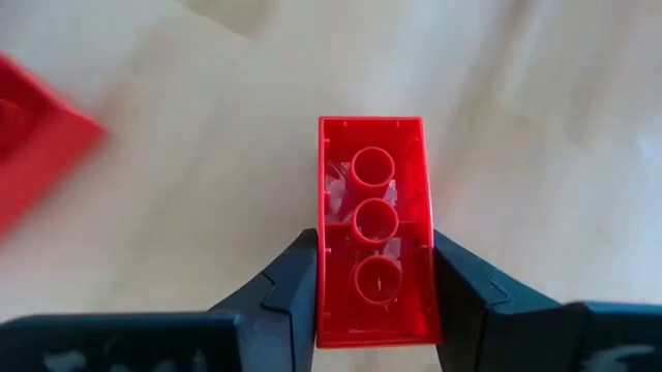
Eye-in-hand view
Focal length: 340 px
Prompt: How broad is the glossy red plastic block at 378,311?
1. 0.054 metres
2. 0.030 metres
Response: 2. 0.030 metres

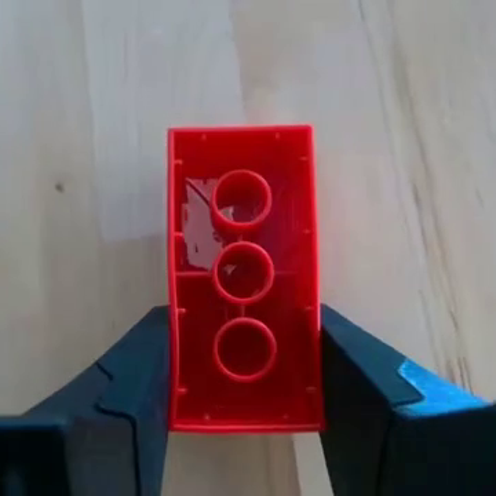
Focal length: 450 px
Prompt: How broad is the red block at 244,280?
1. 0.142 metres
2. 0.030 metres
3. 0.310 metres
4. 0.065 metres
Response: 2. 0.030 metres

